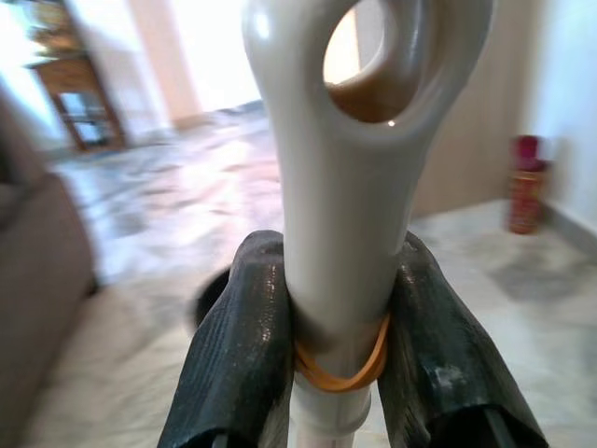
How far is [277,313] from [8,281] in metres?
1.084

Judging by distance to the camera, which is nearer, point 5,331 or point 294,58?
point 294,58

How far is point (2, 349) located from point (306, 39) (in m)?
1.077

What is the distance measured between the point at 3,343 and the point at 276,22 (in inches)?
42.38

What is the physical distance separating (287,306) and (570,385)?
103.8cm

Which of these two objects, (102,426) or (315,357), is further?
(102,426)

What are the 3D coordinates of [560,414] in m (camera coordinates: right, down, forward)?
(0.549, 0.412, 0.815)

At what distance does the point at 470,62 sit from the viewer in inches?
3.04

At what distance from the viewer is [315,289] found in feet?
0.209

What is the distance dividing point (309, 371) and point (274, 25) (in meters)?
0.061

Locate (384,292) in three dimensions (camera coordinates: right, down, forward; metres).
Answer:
(0.014, 0.012, 0.067)

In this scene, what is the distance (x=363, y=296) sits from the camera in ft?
0.211

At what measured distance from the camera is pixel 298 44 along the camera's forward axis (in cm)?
6.6

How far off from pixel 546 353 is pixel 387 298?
40.68 inches

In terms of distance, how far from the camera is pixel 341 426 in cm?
10.0

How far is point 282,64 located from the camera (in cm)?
7.0

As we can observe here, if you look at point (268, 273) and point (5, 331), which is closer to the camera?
point (268, 273)

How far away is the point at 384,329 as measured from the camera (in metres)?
0.071

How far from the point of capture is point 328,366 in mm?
71

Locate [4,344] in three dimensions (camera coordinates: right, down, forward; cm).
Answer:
(-67.2, 27.4, 84.9)

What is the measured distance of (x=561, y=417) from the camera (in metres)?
0.812
